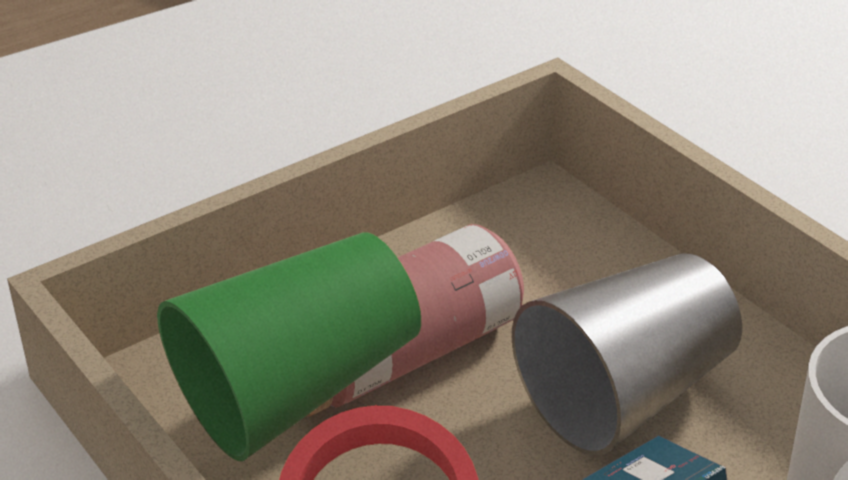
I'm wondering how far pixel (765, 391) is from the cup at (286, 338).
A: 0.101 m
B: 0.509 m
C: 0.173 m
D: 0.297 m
D

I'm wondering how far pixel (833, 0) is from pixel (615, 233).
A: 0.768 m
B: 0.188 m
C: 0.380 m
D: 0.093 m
C

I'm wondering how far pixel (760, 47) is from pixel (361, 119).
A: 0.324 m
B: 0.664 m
A

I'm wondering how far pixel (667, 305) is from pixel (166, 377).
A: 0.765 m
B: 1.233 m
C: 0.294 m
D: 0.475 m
C

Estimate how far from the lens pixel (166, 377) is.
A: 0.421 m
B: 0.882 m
B

